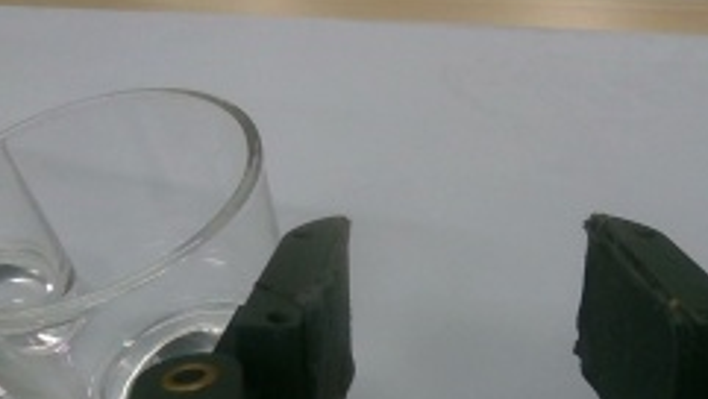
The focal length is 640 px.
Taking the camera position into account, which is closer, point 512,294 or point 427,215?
point 512,294

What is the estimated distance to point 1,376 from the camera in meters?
0.13

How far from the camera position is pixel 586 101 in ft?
0.93

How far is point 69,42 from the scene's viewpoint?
1.349 feet

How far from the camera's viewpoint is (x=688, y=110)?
0.27 meters

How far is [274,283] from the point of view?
0.284ft

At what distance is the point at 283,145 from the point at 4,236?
14.7 centimetres

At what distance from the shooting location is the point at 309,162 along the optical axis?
278 mm

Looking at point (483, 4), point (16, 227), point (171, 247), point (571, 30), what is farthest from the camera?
point (483, 4)

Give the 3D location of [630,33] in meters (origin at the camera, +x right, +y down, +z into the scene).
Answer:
(0.145, -0.087, 0.327)

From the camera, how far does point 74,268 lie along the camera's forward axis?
178 millimetres

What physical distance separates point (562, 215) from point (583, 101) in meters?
0.08

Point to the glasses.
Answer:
[66,268]

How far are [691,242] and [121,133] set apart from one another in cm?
18.1

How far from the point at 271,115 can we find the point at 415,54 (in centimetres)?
8.5

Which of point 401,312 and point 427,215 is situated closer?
point 401,312

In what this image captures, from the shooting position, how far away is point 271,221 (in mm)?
135

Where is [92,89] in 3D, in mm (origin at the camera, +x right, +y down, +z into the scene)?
(-139, -59, 357)
